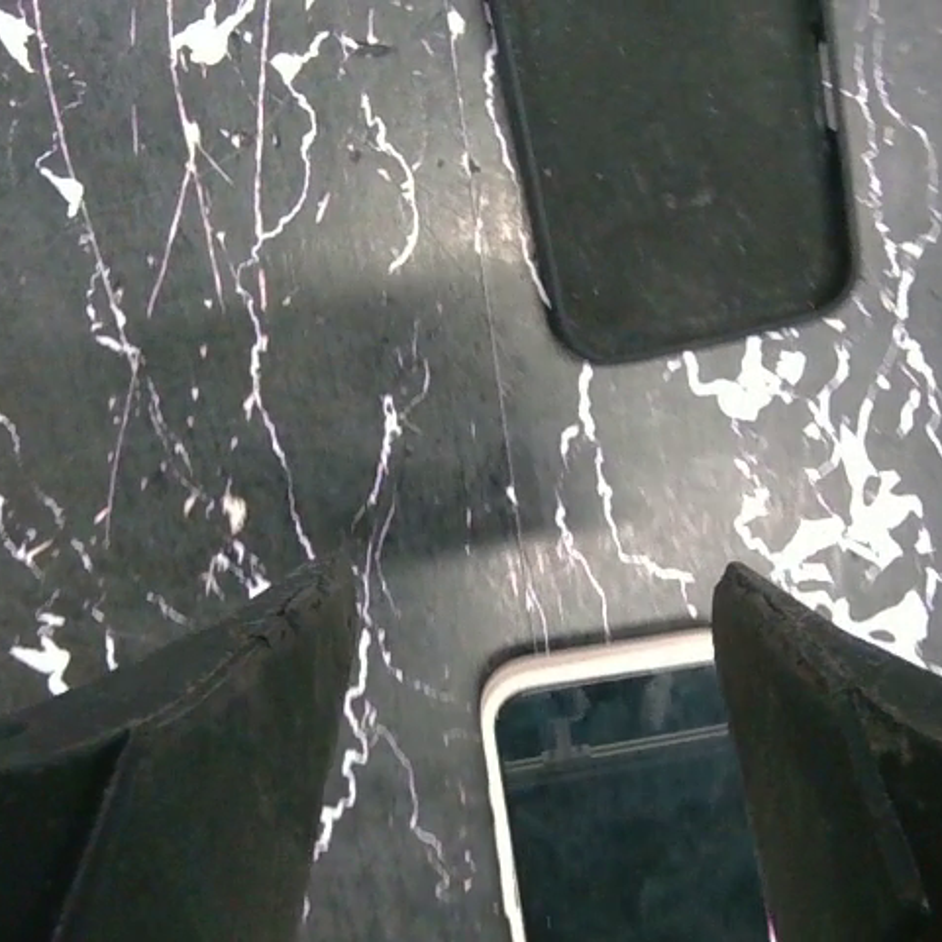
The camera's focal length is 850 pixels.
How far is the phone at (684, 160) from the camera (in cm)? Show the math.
True span ~ 7.7 cm
Opposite edges: (524, 186), (838, 137)
Span in the image = sqrt((838 - 524)**2 + (186 - 137)**2) = 318 px
Distance = focal length * true span / span in the image = 850 * 7.7 / 318 = 20.6 cm
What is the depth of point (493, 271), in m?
0.21
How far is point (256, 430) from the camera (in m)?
0.21
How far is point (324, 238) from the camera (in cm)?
20.1
